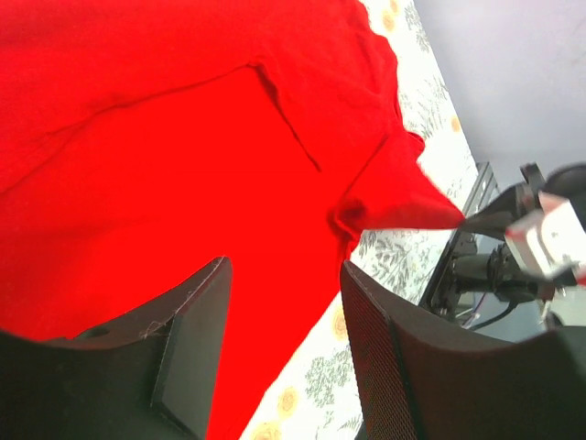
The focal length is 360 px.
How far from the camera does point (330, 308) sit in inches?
15.53

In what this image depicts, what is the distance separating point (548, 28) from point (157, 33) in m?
0.60

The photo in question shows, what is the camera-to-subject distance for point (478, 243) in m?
0.65

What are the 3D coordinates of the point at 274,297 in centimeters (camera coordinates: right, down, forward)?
(-1.1, 7.0, 34.0)

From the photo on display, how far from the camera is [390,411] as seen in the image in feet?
0.25

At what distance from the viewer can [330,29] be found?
0.42 meters

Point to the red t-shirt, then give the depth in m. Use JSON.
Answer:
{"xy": [166, 156], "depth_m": 0.281}

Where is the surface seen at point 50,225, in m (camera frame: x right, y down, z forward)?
(-0.149, 0.001, 0.226)

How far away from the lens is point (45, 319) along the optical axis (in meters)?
0.22

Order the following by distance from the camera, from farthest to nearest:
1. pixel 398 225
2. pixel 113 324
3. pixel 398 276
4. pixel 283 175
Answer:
pixel 398 276 > pixel 398 225 > pixel 283 175 > pixel 113 324

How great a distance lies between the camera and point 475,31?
0.60m

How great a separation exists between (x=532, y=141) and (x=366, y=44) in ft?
1.39

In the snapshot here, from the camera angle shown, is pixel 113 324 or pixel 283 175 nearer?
pixel 113 324

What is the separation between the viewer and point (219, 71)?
0.32 m

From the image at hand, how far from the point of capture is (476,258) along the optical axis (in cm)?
56.3

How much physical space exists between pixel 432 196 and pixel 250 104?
0.26 meters

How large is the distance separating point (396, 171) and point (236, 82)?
0.23 m

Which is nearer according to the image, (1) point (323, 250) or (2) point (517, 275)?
(1) point (323, 250)
